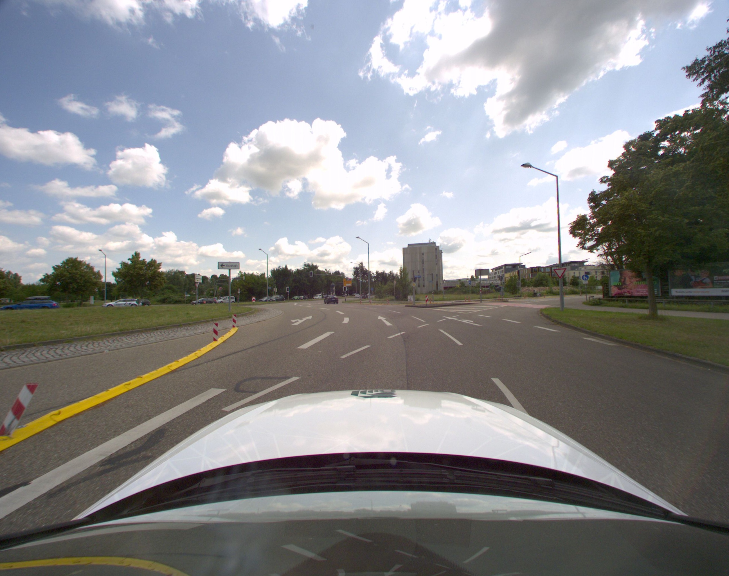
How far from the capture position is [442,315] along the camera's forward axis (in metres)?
16.4

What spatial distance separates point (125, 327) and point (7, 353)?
10.3 ft

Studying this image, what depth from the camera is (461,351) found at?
261 inches

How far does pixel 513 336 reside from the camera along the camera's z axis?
8711mm

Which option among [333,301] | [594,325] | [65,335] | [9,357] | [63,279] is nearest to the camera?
[9,357]

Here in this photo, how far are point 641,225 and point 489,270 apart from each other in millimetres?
21507

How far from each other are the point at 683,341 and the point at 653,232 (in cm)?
673

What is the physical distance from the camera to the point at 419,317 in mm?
15225

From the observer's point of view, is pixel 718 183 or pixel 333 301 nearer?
pixel 718 183

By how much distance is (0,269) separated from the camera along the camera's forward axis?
4829 cm

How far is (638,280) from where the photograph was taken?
26.4 m

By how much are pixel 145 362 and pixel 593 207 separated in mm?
19432

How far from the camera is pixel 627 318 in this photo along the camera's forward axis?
44.4 ft

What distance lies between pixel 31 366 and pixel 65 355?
0.79 meters

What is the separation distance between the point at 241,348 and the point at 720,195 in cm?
1402

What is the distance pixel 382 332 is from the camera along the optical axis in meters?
9.34

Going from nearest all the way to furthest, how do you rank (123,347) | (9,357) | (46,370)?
(46,370)
(9,357)
(123,347)

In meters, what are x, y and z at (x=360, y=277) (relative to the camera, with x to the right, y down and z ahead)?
(-2.42, -2.37, 76.52)

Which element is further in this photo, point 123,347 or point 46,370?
point 123,347

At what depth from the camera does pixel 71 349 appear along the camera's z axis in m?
6.40

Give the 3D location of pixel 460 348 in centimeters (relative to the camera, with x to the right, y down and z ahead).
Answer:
(230, 156, 688)

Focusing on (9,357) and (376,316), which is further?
(376,316)

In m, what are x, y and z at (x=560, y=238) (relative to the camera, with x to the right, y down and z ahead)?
(13.41, -3.35, 19.13)
